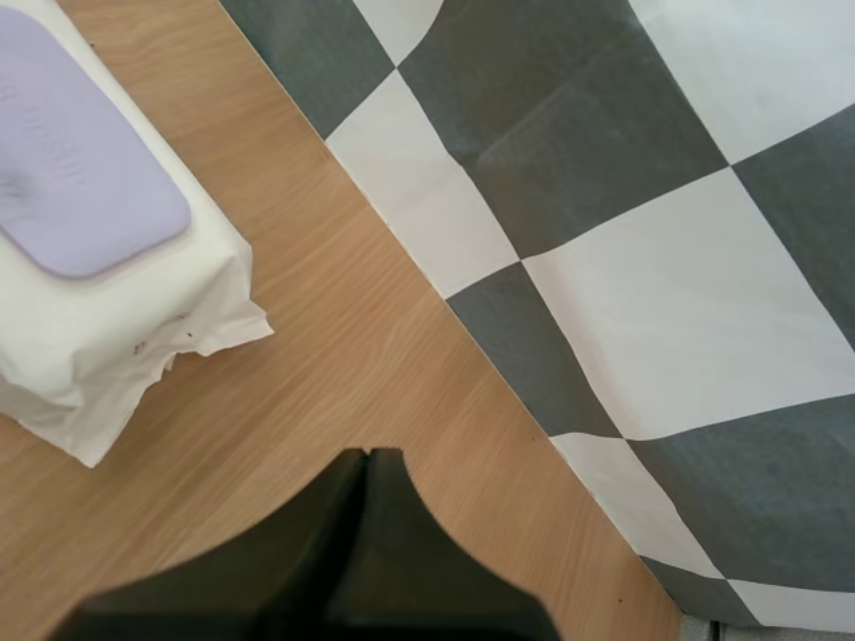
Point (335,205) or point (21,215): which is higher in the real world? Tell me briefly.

Point (21,215) is higher.

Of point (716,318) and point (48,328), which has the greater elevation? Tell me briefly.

Point (716,318) is higher.

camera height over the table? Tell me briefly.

It's 29.3 cm up.

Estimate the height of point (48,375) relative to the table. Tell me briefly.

Its height is 6.6 cm.

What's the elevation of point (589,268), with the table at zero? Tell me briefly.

It's 13.5 cm up.

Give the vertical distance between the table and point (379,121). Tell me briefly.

It's 4.9 cm up.

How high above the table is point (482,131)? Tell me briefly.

It's 11.9 cm up.

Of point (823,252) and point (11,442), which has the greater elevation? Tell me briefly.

It's point (823,252).

